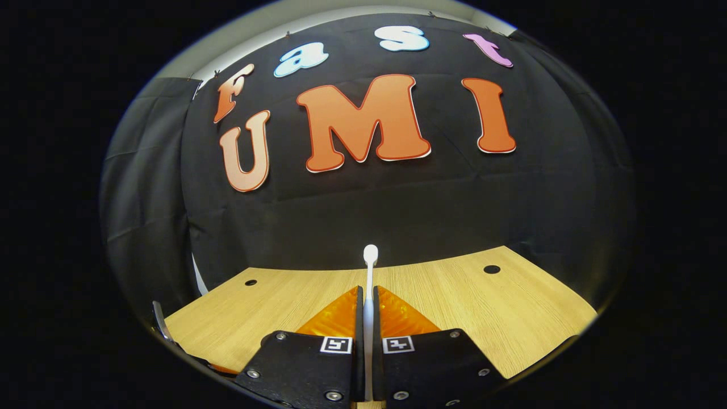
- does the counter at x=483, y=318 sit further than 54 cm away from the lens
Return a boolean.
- False
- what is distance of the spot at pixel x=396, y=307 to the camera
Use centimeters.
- 10.8 cm.
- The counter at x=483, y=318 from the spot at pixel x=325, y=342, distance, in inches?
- 14.3 in.
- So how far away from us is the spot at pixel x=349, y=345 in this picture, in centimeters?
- 6.2 cm.
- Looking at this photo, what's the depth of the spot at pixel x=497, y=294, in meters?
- 0.301 m.
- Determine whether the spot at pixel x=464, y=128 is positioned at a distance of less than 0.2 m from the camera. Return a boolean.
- False
